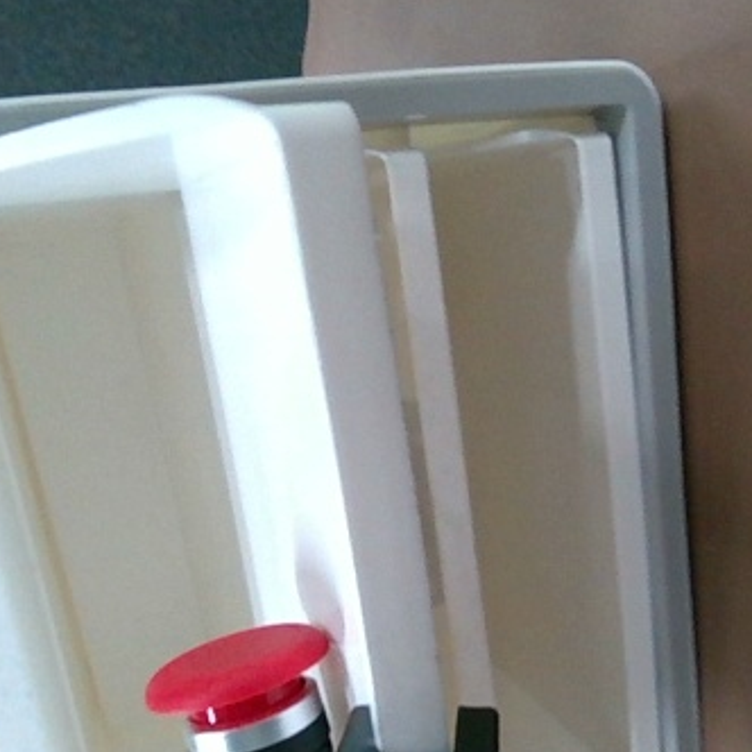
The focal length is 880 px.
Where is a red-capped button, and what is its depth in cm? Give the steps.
Position in the image: (232, 680)
Edge pixels: (153, 708), (327, 650)
Size in the image = sqrt((327 - 153)**2 + (708 - 650)**2) = 183 px
Actual size ~ 3.3 cm
Depth = focal length * actual size / size in the image = 880 * 3.3 / 183 = 15.9 cm
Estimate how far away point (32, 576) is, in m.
0.23
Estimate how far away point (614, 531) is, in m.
0.31
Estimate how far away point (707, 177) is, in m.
0.27
